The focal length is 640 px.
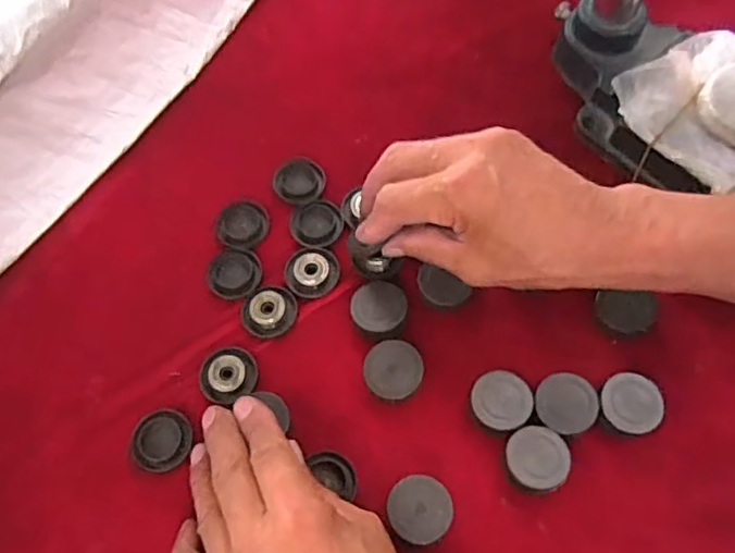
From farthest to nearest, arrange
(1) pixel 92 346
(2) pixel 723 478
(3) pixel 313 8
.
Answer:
(3) pixel 313 8 > (1) pixel 92 346 > (2) pixel 723 478

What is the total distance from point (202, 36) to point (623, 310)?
0.340 meters

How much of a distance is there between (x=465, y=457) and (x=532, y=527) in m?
0.047

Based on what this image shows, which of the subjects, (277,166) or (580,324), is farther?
(277,166)

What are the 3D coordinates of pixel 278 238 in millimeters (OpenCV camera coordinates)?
(-56, -24, 410)

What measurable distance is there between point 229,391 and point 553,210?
0.660 feet

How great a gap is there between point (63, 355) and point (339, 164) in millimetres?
207

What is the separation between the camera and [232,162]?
1.427ft

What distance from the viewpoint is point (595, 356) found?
14.33 inches

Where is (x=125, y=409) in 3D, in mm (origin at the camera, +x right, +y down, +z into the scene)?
(-138, 76, 368)

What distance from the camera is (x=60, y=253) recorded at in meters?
0.400

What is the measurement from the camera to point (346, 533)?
27.9cm

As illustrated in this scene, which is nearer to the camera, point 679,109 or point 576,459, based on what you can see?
point 576,459

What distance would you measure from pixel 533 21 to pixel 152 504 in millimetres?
406

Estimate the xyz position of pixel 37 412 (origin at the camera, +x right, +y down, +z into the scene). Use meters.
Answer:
(-0.188, 0.077, 0.366)

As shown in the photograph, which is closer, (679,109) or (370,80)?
(679,109)

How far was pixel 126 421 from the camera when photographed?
1.198 feet

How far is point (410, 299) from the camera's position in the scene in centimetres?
38.4

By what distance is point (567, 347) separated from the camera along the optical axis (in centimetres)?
36.7

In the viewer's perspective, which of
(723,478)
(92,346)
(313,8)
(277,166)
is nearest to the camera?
(723,478)

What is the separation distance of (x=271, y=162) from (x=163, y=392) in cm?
16.3

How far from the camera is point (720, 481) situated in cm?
33.6

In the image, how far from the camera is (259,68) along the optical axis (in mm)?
459
